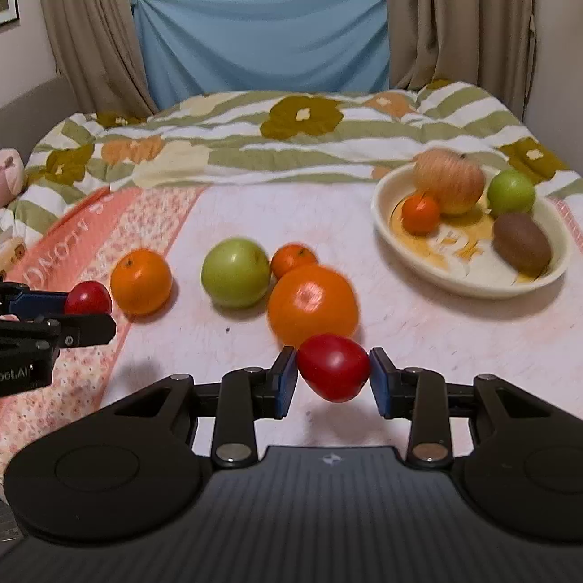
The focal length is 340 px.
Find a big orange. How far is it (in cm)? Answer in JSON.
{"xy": [311, 300], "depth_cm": 20.7}
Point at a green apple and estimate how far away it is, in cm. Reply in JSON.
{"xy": [237, 268], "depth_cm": 23.5}
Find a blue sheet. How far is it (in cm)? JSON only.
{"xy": [197, 45], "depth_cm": 116.7}
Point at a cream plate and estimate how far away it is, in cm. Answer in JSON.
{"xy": [459, 258], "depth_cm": 28.3}
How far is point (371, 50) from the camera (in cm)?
122.8
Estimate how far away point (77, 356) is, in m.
0.23
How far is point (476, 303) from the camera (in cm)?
25.3
